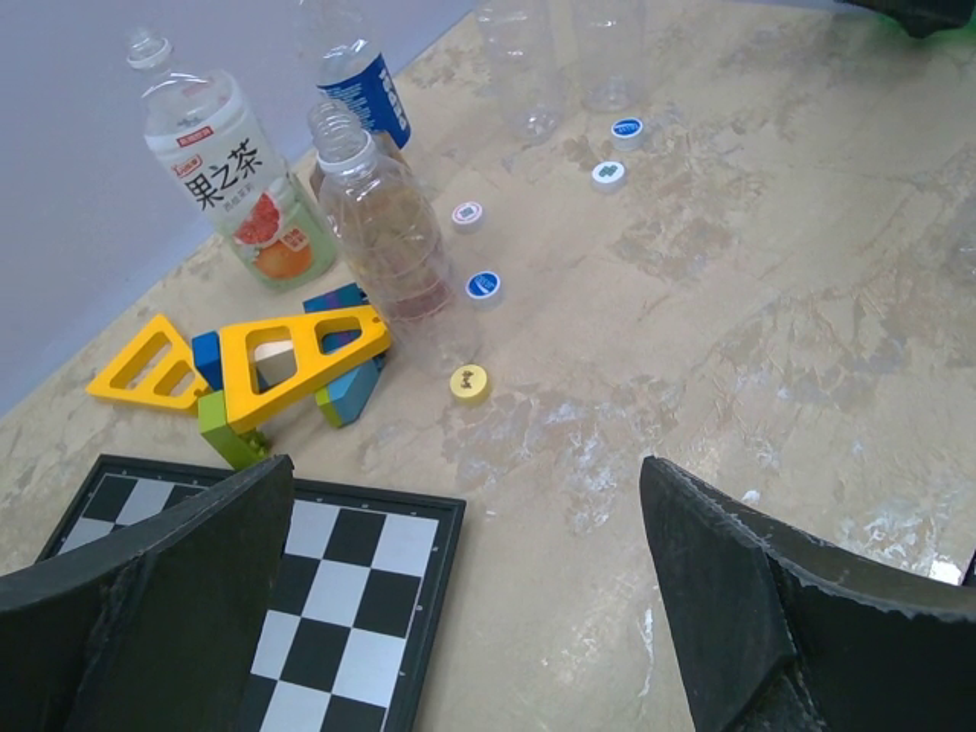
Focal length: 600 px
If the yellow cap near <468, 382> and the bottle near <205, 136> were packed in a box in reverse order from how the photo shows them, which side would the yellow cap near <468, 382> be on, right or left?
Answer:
Left.
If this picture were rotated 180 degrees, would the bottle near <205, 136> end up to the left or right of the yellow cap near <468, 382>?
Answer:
Right.
